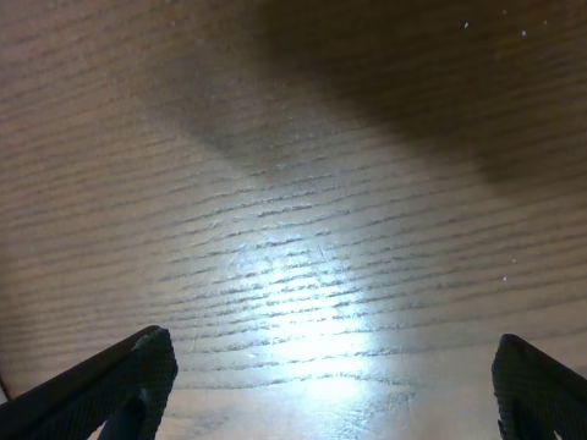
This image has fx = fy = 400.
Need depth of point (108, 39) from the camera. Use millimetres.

Depth: 136 mm.

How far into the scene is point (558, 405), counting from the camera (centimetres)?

About 6.6 cm.

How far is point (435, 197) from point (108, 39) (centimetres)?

Roughly 12.3 cm.

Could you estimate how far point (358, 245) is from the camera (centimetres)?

14.7 cm from the camera.

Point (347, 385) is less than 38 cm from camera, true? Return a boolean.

True

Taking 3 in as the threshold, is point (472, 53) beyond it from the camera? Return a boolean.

True

